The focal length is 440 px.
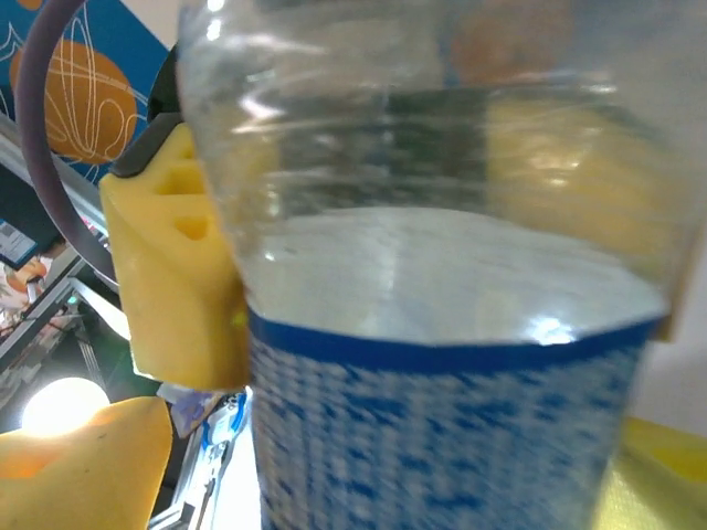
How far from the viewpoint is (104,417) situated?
0.081 meters

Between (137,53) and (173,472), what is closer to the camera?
(137,53)

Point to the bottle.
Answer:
[442,277]

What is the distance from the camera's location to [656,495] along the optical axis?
0.199 feet

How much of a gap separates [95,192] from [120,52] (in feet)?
0.674

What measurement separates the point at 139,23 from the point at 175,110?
0.457 metres

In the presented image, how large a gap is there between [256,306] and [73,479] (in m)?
0.045

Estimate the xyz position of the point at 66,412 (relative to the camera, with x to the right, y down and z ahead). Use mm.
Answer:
(-472, 245, 712)

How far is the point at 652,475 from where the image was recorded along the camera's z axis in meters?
0.062

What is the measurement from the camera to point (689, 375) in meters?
0.385

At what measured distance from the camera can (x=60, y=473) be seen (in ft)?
0.204

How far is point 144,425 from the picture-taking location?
0.082 metres

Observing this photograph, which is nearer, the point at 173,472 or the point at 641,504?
the point at 641,504

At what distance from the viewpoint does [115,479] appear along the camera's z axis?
7.3 centimetres

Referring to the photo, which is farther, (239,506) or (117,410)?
(239,506)

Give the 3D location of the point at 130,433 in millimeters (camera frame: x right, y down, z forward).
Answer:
(-40, 31, 78)

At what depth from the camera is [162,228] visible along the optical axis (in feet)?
0.190

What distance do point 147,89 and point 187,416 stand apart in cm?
65.2
